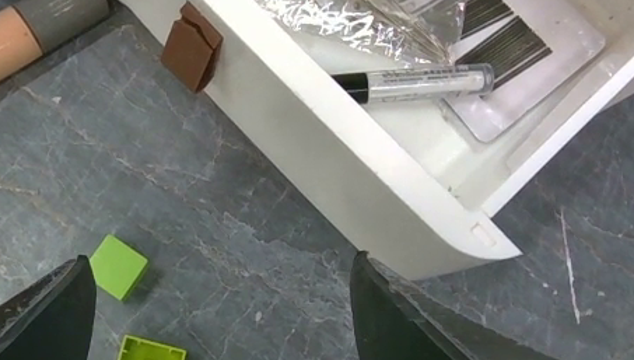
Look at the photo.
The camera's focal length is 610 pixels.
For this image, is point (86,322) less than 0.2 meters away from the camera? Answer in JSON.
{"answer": true}
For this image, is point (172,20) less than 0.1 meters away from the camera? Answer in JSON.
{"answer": false}
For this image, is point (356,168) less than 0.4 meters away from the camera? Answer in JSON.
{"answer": true}
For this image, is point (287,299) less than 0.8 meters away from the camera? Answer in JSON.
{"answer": true}
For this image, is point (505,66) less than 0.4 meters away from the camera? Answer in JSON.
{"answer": true}
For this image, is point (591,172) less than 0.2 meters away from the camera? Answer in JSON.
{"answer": false}
